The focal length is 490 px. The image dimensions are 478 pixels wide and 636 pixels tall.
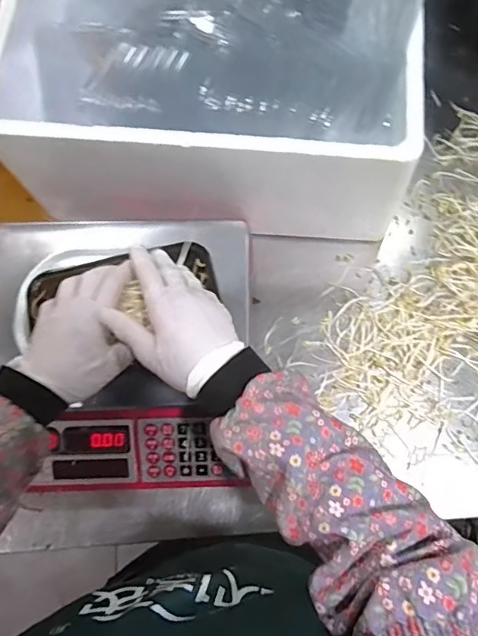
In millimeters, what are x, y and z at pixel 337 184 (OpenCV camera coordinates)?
(125, -167, 607)

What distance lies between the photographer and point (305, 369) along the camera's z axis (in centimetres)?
63.6

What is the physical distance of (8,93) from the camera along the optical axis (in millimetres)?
591

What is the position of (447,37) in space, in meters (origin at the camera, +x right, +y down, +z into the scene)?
(0.351, -0.473, 0.796)

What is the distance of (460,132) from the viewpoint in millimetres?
717

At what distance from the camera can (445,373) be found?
0.615 metres

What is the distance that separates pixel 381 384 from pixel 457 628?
0.357 meters

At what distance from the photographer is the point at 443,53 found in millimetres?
773

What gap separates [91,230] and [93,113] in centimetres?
13.0

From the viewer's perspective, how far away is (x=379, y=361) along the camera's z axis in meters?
0.625

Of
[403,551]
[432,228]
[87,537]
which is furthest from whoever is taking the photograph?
[432,228]

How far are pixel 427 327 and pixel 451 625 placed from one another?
412mm

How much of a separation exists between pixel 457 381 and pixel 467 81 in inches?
19.30

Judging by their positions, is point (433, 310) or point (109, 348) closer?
point (109, 348)

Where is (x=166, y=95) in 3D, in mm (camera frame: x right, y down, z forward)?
(-76, -240, 544)

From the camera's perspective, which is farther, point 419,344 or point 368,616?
point 419,344

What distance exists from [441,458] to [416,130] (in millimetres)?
389

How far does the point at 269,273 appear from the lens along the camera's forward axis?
0.687 metres

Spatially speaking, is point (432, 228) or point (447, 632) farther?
point (432, 228)

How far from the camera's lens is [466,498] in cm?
57.4

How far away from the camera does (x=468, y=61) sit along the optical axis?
2.555 feet

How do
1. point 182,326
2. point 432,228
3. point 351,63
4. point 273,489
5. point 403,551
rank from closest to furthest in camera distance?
1. point 403,551
2. point 273,489
3. point 182,326
4. point 351,63
5. point 432,228

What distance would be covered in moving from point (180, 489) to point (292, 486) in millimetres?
283
